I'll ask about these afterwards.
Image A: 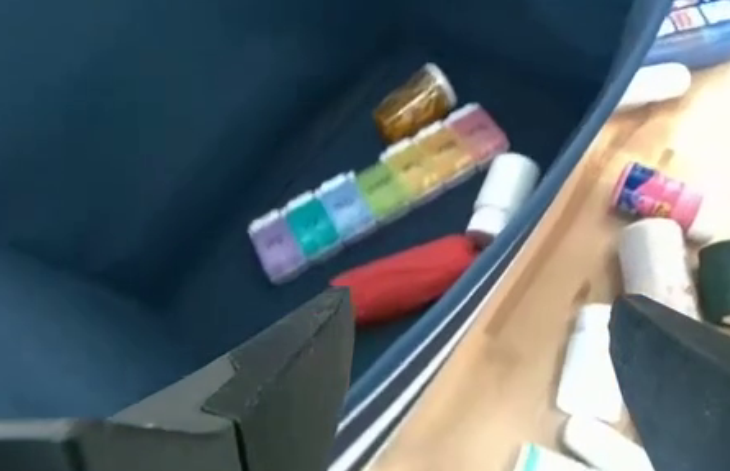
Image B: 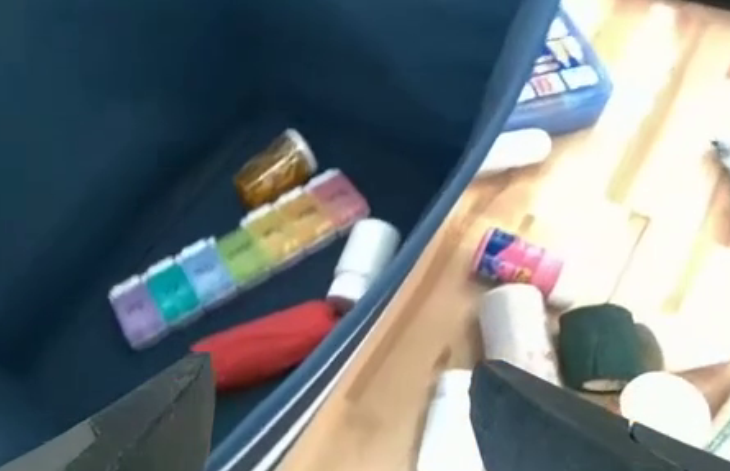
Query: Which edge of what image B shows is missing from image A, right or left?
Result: right
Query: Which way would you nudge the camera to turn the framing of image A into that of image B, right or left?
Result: right
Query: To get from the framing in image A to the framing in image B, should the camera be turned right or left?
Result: right
